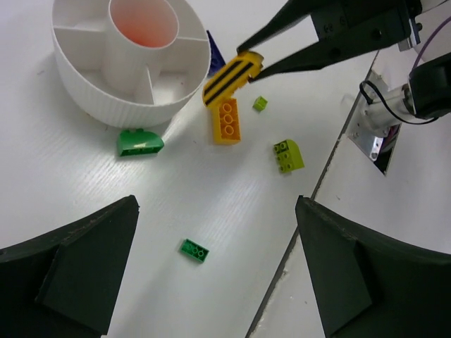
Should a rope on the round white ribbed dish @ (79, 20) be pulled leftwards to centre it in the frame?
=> No
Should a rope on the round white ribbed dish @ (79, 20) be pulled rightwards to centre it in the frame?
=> Yes
